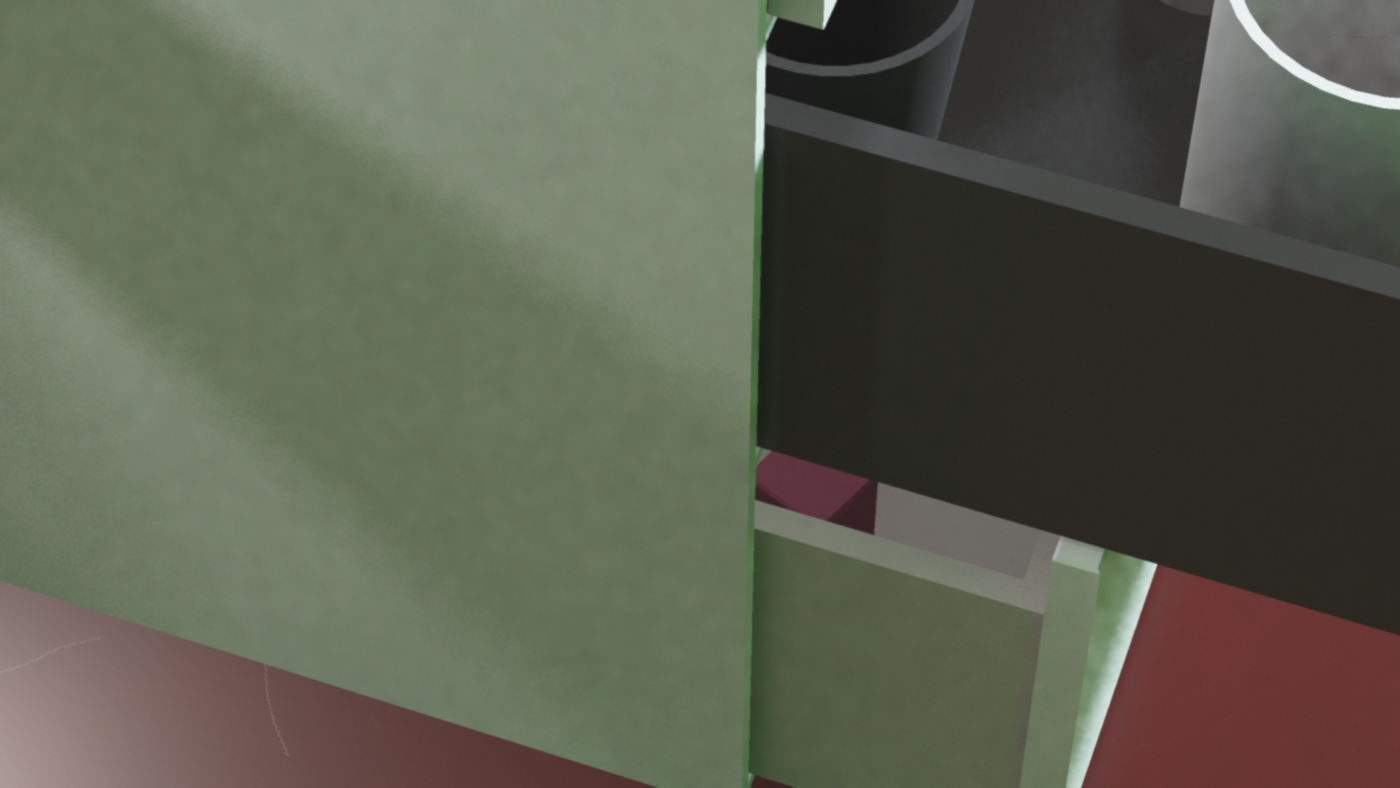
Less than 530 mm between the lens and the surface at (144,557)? No
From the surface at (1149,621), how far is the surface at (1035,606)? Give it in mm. 155
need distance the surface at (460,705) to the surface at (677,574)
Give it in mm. 119
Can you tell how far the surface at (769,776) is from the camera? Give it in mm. 1038
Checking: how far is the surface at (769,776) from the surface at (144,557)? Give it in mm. 182
